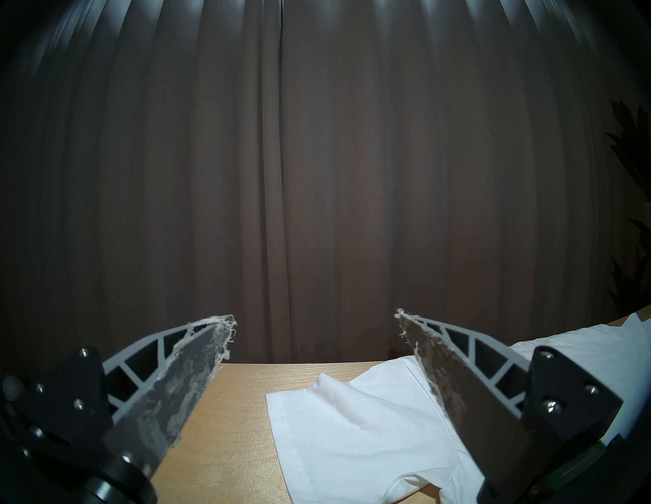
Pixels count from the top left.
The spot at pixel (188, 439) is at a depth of 8.9 inches.
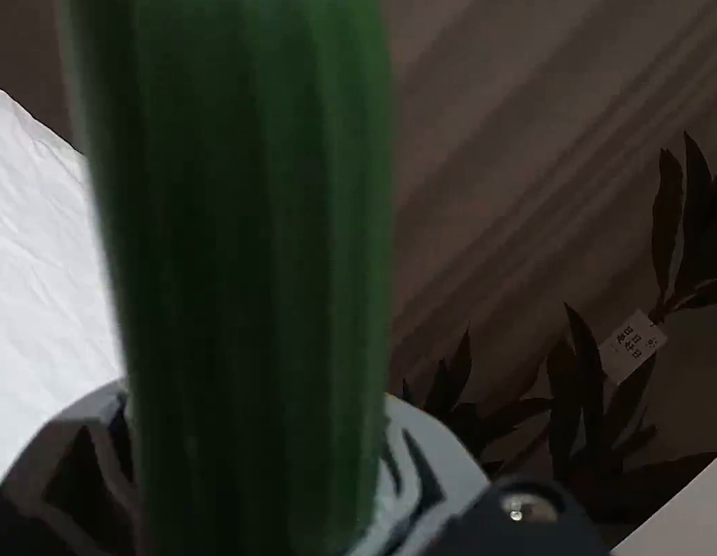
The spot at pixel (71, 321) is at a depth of 12.0 inches.
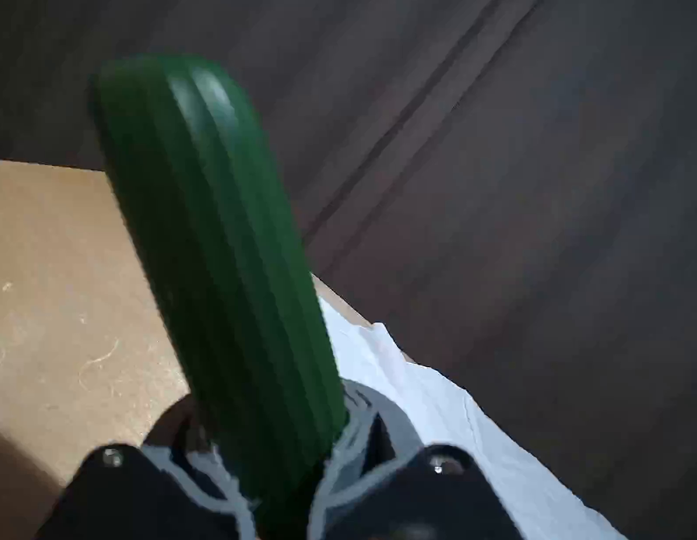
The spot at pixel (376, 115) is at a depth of 39.2 inches.
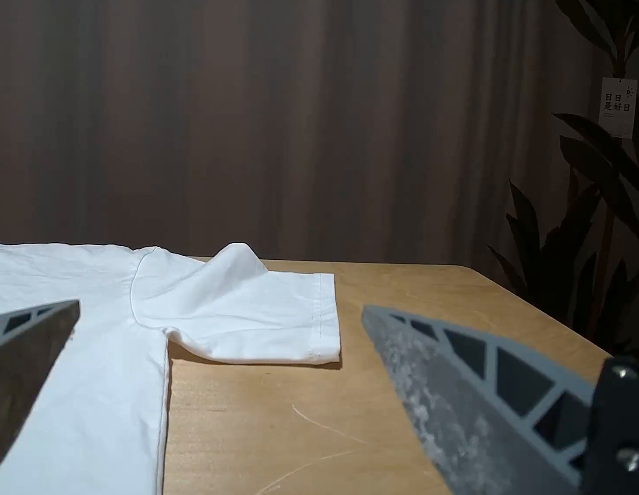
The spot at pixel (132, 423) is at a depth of 8.2 inches.
